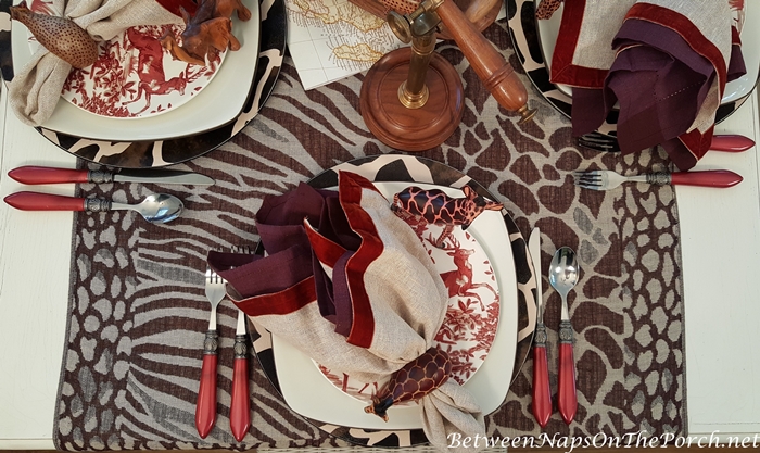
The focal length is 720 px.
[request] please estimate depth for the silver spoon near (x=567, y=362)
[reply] 81.6 centimeters from the camera.
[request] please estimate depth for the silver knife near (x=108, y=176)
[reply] 83.3 centimeters from the camera.
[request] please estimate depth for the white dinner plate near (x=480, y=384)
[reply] 78.8 centimeters from the camera.
